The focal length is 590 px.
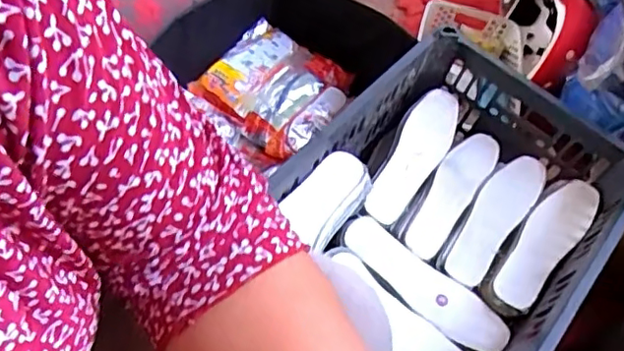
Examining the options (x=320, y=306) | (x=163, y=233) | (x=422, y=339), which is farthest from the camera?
(x=422, y=339)

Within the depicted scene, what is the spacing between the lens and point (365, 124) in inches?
31.79

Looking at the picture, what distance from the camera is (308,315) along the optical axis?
32.3cm

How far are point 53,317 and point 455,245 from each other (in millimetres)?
620

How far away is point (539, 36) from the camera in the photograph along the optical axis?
1180mm

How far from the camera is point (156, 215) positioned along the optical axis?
28.8 centimetres

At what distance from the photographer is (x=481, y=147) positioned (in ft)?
2.910

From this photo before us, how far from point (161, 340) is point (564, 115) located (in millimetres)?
670

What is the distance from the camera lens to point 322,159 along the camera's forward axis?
759 mm

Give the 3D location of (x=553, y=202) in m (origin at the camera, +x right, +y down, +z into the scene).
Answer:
(0.335, 0.037, 0.832)

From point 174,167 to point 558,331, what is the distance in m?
0.527

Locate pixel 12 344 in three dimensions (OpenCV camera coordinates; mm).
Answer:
(-133, 75, 256)

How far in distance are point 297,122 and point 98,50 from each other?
31.08 inches

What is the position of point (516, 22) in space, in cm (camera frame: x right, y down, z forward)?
(41.5, -31.2, 122.1)

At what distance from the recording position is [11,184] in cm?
22.2

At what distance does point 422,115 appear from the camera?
908mm

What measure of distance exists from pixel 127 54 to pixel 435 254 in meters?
0.625

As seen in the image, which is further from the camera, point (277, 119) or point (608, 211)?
point (277, 119)

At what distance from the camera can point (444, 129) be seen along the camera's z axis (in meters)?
0.902

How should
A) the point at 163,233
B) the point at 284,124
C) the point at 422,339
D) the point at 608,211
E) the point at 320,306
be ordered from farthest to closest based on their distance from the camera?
the point at 284,124 > the point at 608,211 > the point at 422,339 > the point at 320,306 > the point at 163,233

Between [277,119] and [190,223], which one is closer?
[190,223]

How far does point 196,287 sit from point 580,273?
0.557 m

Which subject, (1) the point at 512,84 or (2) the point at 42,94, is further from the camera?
(1) the point at 512,84
